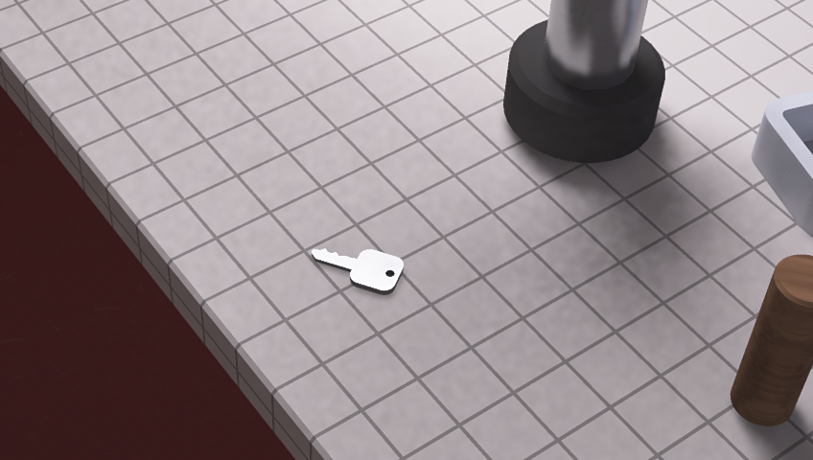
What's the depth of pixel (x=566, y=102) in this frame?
Approx. 629 mm

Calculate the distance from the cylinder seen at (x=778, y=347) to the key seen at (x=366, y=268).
Approx. 174 mm

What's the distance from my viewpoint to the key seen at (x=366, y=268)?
Approx. 600 mm

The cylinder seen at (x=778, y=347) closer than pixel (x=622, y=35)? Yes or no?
Yes

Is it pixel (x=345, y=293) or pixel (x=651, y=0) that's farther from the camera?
Pixel (x=651, y=0)

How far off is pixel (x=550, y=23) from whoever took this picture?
Approx. 628 mm

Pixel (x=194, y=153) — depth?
Approx. 646 mm

